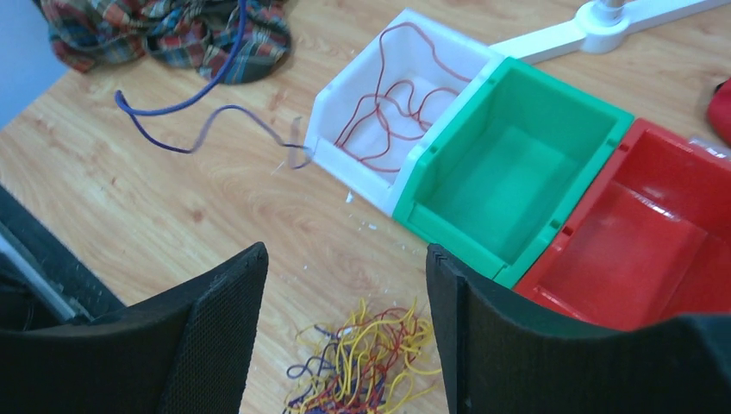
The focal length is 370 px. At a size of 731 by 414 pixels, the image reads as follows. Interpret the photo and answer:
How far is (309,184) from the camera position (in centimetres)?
41.1

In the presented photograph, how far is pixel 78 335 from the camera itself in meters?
0.051

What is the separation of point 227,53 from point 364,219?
295 mm

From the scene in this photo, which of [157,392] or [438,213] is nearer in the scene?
[157,392]

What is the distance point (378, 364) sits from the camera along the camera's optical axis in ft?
1.075

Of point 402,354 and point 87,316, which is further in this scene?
point 87,316

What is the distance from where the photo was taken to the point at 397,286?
0.354 metres

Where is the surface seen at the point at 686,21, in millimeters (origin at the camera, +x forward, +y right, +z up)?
(428, 377, 214)

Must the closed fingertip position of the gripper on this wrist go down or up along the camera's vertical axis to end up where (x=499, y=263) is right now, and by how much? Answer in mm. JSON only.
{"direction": "down", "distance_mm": 29}

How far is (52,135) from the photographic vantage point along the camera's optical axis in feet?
1.621

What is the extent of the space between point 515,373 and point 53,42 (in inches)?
24.85

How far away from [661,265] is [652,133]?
12.0cm

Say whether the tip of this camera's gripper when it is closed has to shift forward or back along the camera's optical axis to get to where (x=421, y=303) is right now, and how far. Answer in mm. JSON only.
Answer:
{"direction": "forward", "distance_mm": 196}

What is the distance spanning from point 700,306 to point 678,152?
0.119 meters

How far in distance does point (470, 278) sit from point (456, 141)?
253mm

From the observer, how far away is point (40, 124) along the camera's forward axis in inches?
19.90

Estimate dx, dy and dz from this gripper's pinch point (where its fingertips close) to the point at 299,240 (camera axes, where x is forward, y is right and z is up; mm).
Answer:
(238, -59, -17)

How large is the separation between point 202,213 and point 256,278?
12.46 inches

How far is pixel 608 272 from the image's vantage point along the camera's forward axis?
0.331 m

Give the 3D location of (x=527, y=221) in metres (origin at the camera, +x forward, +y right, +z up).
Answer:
(0.359, 0.160, -0.016)

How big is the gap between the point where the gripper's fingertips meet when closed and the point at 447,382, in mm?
59

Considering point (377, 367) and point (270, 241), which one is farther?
point (270, 241)

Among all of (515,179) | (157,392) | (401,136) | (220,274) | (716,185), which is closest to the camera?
(157,392)

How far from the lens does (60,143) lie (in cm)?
48.6

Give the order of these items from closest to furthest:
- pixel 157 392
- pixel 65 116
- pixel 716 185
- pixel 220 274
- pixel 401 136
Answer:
pixel 157 392 < pixel 220 274 < pixel 716 185 < pixel 401 136 < pixel 65 116

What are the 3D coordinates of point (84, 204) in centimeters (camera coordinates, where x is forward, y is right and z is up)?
(44.3, -33.5, 0.0)

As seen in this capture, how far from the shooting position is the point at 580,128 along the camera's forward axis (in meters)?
0.339
